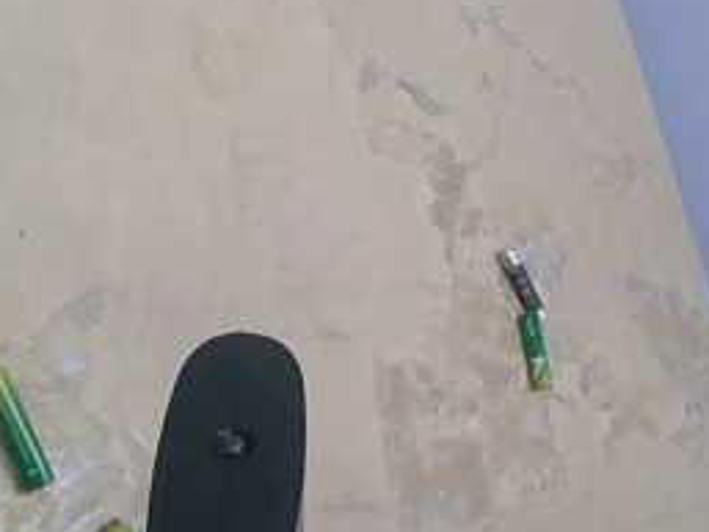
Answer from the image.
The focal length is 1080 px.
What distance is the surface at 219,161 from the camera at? 18.9 in from the camera.
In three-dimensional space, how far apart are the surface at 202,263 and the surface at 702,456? 16.0 in or so.
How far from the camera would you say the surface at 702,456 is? That's 27.8 in.
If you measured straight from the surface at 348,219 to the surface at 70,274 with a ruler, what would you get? It's about 6.6 in.
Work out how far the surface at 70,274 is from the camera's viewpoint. The depth is 15.8 in.
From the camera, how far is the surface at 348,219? 20.9 in or so.
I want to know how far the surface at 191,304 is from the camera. That's 17.3 in.
